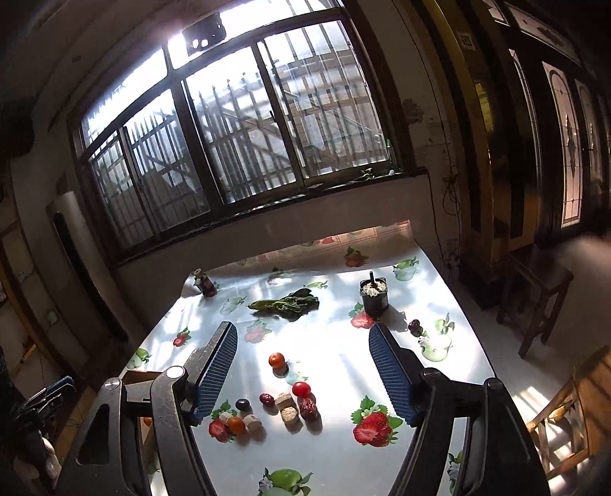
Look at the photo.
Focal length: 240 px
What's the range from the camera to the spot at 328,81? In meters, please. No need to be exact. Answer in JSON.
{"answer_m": 1.11}
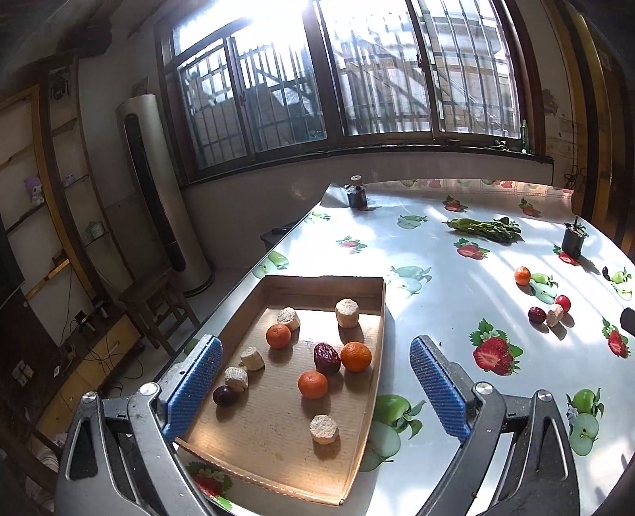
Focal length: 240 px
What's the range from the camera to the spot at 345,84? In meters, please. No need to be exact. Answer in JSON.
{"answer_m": 1.19}
